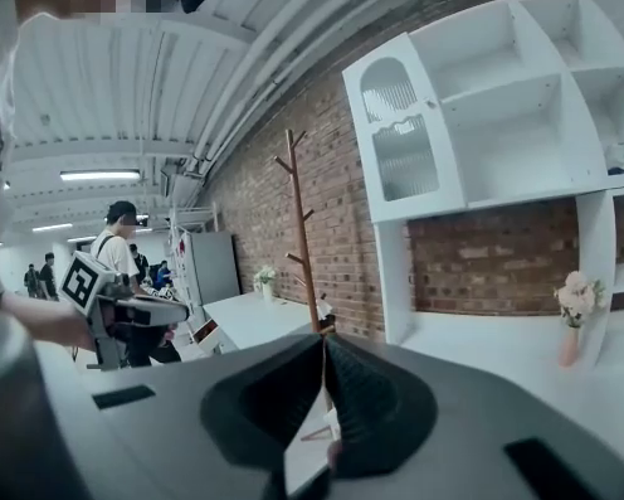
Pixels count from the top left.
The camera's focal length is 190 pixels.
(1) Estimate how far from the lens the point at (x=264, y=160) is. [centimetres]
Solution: 168.1
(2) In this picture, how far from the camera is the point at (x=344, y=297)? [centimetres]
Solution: 120.6
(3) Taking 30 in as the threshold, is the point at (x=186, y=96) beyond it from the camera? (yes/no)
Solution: yes
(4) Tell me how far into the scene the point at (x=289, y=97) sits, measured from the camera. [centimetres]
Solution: 132.7
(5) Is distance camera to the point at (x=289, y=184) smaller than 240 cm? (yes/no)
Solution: yes
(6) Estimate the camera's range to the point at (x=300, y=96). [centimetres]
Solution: 123.9
